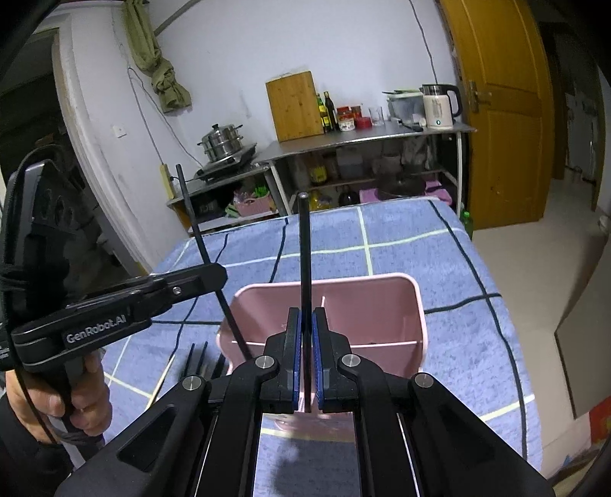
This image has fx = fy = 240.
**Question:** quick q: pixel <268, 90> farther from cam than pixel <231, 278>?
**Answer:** yes

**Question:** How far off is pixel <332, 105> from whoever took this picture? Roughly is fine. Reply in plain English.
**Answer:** Measured from the camera, pixel <332, 105> is 49 inches away.

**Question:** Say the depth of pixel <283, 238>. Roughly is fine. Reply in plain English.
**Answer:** Along the camera's viewing axis, pixel <283, 238> is 20 inches out.

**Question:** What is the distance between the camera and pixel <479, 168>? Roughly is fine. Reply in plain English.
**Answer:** The photo places pixel <479, 168> at a depth of 40 inches.

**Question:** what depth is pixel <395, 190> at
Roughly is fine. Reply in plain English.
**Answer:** The distance from the camera to pixel <395, 190> comes out to 47 inches.

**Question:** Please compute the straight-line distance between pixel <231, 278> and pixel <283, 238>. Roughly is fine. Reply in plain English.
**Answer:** A string stretched from pixel <231, 278> to pixel <283, 238> would measure 5 inches.

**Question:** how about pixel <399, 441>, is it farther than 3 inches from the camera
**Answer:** no

